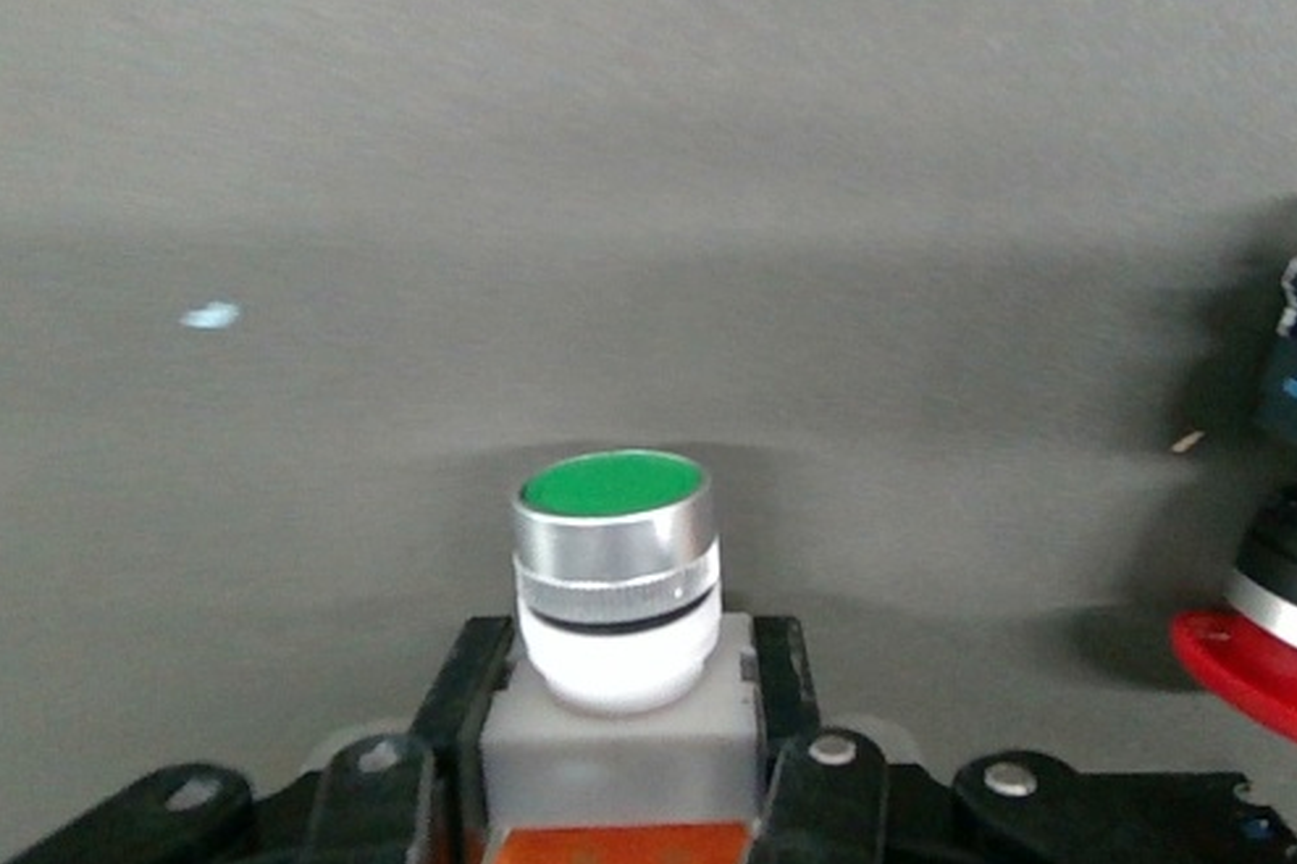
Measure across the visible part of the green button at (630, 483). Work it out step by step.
Actual size ≈ 2.4 cm
Endpoints: (529, 483), (702, 483)
Size in the image = 702 − 529 = 173 px
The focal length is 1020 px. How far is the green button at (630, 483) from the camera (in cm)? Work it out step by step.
Distance = focal length × actual size ÷ size in the image = 1020 × 2.4 ÷ 173 = 14.2 cm
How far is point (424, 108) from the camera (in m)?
0.152
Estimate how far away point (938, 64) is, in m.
0.149
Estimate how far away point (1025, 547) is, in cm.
16.7
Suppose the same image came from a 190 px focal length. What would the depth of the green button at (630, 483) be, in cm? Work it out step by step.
Distance = focal length × actual size ÷ size in the image = 190 × 2.4 ÷ 173 = 2.6 cm
